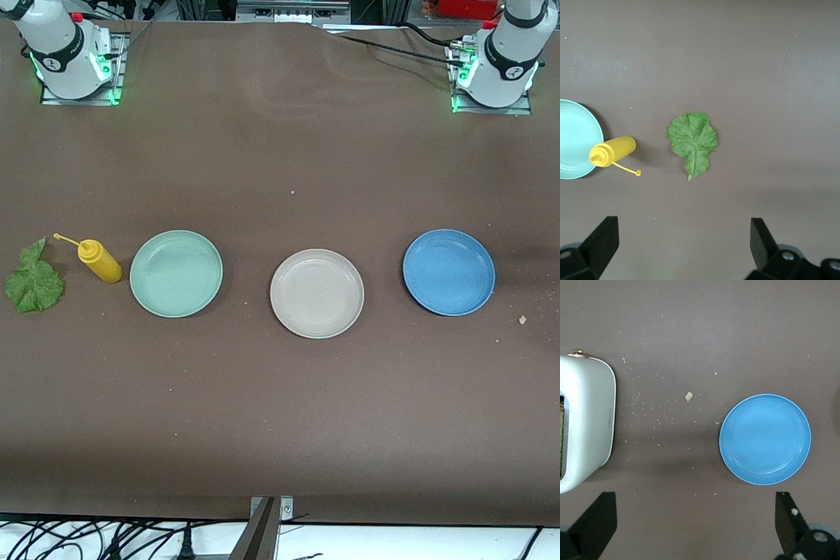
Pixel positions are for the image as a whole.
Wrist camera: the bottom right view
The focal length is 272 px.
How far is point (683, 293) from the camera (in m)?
0.56
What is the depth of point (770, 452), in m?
0.60
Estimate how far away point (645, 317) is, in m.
0.56
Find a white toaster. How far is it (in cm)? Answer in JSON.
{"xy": [588, 410], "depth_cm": 43.3}
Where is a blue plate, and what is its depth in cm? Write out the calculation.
Pixel: (764, 439)
Edge pixels: (732, 472), (798, 406)
Apparent size = √((798 - 732)² + (472 - 406)²) = 93 px
Real size ≈ 19.9 cm
Depth = focal length × real size / apparent size = 272 × 19.9 / 93 = 58.2 cm
